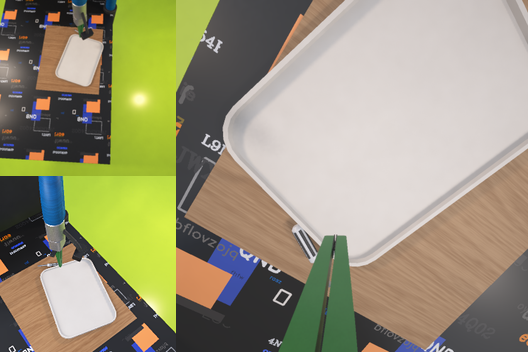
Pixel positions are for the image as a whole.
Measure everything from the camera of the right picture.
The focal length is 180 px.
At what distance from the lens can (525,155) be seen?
211mm

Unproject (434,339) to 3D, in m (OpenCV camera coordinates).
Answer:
(0.121, 0.239, 0.267)

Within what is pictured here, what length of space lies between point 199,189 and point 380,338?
1.015 feet

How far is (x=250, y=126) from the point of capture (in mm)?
187

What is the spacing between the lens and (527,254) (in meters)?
0.243

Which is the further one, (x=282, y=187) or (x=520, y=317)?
(x=520, y=317)

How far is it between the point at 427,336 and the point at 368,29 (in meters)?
0.393

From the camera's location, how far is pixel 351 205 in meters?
0.211

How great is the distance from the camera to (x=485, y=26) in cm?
17.6

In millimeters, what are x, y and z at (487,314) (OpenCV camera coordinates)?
(196, 199, 263)

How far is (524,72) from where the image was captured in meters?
0.187

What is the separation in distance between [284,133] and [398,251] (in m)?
0.194

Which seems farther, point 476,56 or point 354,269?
point 354,269

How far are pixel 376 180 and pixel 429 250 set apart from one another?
0.117 meters

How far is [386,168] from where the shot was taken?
203 millimetres

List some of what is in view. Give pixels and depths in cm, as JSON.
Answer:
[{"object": "tray", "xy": [386, 116], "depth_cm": 19.1}, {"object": "screwdriver", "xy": [305, 244], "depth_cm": 20.9}]

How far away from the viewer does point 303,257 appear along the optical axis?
0.227m
